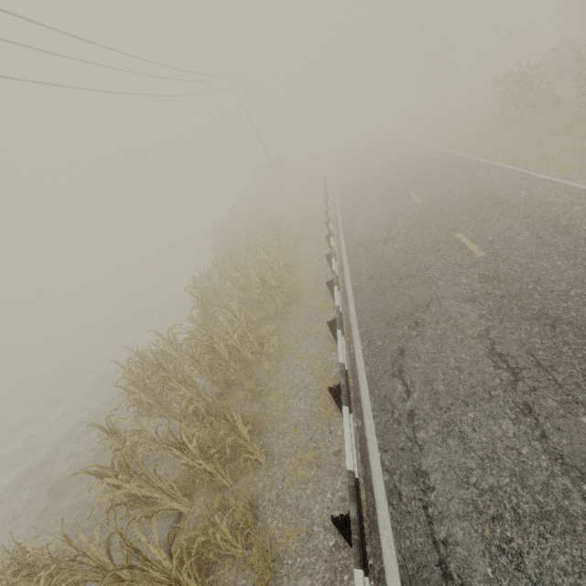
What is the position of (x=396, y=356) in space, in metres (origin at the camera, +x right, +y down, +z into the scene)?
(2.19, 1.35, 6.22)

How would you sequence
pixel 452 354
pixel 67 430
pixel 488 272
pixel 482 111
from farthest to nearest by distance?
pixel 482 111, pixel 67 430, pixel 488 272, pixel 452 354

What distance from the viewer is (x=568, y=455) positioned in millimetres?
3645

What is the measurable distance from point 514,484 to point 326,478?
8.67 feet

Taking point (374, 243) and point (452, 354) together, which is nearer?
point (452, 354)

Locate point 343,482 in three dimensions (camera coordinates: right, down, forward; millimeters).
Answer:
(825, 3070, 4758)

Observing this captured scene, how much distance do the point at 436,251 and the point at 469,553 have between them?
7.32m

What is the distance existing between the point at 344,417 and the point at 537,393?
289cm

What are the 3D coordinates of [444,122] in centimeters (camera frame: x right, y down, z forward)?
(1347, -1518, 2605)

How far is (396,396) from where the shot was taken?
545cm

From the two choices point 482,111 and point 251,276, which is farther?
point 482,111

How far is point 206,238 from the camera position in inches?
1271

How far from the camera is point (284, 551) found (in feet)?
14.2

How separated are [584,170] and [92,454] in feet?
58.8

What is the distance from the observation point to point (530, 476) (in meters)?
3.64

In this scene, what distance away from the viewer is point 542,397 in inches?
169

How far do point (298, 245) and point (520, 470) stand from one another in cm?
1321

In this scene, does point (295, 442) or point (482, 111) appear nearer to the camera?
point (295, 442)

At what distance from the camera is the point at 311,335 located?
8492 mm

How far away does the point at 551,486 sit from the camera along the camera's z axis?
348 cm

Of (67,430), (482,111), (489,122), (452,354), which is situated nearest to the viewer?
(452,354)
